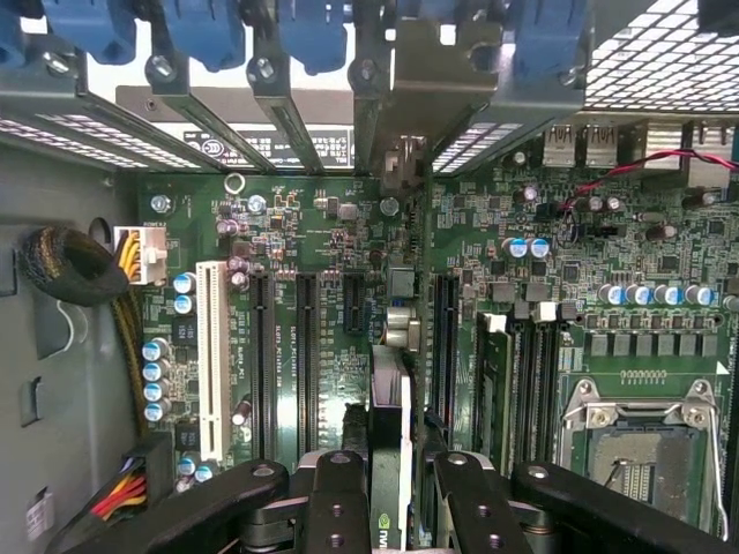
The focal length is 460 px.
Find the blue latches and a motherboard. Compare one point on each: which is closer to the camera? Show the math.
Blue latches: pixel (196, 28), depth ~ 7.7 cm
Motherboard: pixel (325, 231), depth ~ 20.1 cm
Depths: 7.7 < 20.1
Closer: blue latches
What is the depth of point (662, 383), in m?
0.211
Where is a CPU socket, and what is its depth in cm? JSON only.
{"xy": [641, 421], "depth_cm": 21.2}
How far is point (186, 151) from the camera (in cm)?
15.3
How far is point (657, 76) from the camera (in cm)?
12.9
